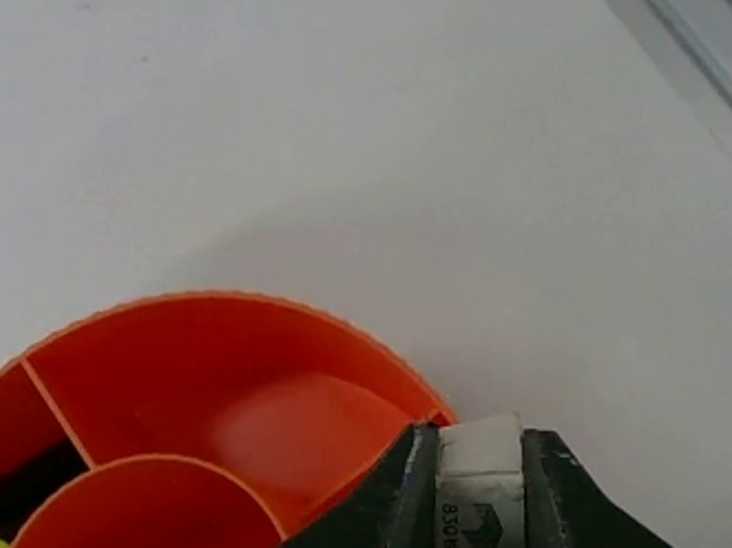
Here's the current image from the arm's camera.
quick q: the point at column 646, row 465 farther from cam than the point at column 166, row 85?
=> No.
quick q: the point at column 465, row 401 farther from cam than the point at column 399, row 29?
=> No.
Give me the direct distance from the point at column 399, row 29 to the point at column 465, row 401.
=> About 15.3 cm.
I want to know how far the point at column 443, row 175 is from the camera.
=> About 33.0 cm.
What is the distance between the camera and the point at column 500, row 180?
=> About 32.6 cm.
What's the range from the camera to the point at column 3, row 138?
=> About 35.7 cm.
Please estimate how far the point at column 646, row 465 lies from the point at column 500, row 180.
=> About 11.7 cm.
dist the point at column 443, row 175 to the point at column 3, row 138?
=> About 17.0 cm.
